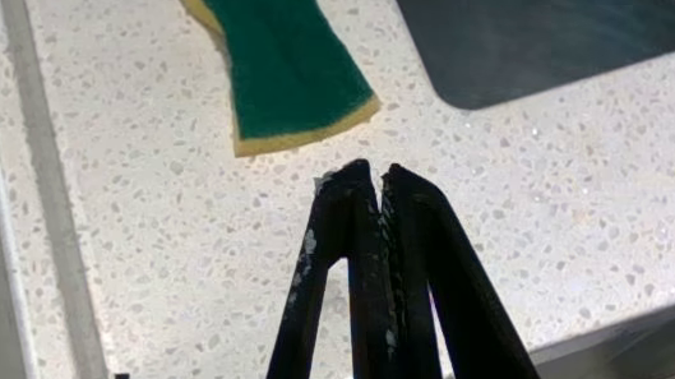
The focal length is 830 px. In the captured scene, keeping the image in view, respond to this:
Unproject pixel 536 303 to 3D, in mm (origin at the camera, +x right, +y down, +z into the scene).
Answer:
(68, 39, 287)

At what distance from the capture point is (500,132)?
31.4 cm

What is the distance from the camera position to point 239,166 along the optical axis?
1.019 ft

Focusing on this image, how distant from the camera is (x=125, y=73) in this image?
12.86 inches

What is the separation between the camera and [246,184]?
1.009 ft

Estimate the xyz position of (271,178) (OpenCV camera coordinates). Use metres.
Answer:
(-0.025, -0.004, 0.308)

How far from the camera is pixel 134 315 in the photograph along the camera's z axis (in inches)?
11.29

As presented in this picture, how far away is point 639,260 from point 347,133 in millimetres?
114

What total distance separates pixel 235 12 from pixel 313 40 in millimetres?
34

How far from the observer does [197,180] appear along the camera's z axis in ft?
1.011

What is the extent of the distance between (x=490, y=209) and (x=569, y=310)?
0.045 m

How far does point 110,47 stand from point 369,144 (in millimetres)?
111

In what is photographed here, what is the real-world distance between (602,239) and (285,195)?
0.374 ft

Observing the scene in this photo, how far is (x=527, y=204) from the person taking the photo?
30.2 cm

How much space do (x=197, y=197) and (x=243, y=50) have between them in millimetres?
62

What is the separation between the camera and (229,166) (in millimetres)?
310

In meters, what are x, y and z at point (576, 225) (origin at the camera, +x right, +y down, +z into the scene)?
(0.085, 0.013, 0.299)

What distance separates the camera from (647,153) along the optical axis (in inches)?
12.21
